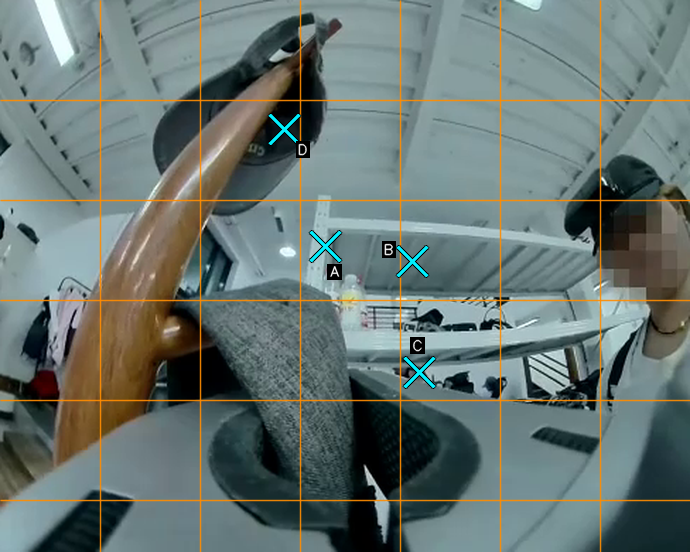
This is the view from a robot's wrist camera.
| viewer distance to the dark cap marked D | 218 millimetres |
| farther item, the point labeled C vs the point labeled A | the point labeled C |
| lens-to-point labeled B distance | 1028 millimetres |
